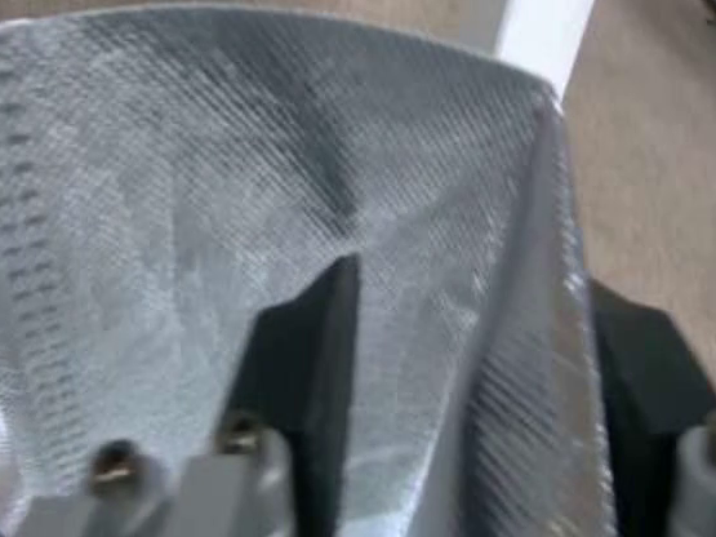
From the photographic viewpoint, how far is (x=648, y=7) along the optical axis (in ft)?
3.043

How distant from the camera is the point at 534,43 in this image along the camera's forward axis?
188 millimetres

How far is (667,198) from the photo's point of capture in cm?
64.3

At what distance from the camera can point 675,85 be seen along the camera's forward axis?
799mm

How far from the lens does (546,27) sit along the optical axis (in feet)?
0.606

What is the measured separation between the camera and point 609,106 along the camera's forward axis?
28.76 inches

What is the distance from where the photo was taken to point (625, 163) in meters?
0.667

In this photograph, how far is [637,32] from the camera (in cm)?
86.6
